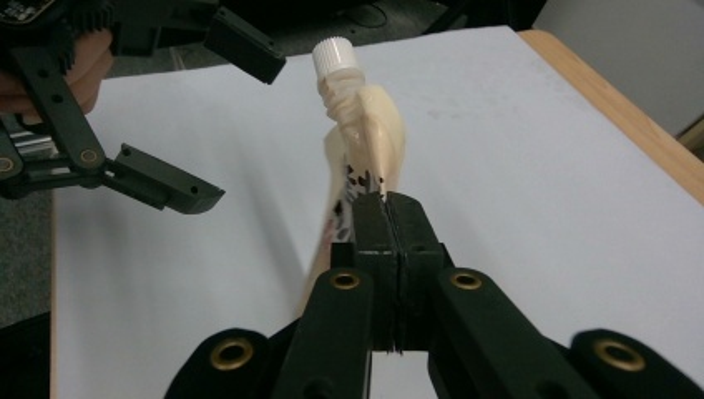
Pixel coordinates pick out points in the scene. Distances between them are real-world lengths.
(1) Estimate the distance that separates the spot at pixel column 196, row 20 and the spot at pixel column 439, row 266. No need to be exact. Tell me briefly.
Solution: Straight line: 0.18 metres.
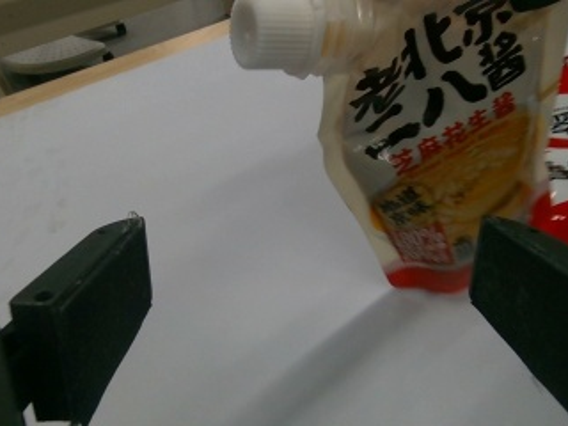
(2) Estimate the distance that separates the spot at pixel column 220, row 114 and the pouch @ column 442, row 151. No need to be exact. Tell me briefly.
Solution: Straight line: 0.23 metres.
